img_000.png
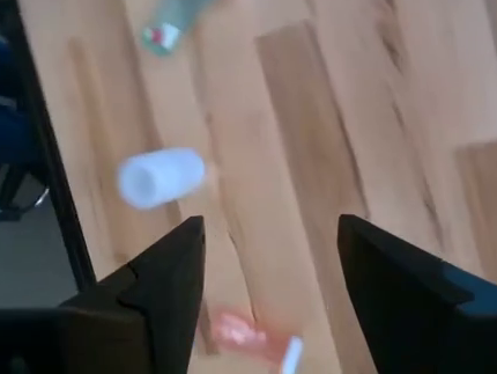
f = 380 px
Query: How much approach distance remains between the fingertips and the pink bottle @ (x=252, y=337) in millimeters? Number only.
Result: 119
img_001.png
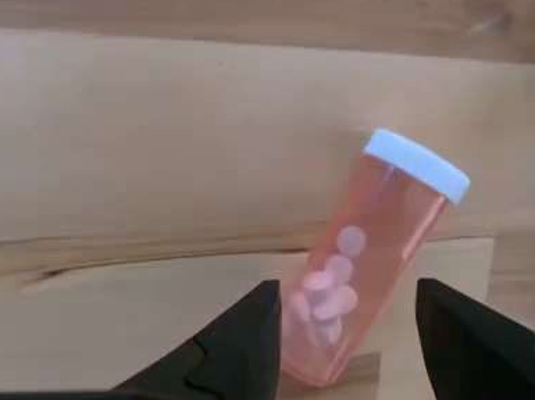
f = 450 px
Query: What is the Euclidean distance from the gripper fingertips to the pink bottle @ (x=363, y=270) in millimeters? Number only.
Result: 14
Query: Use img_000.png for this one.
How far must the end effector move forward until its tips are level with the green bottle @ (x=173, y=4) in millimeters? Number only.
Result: 178
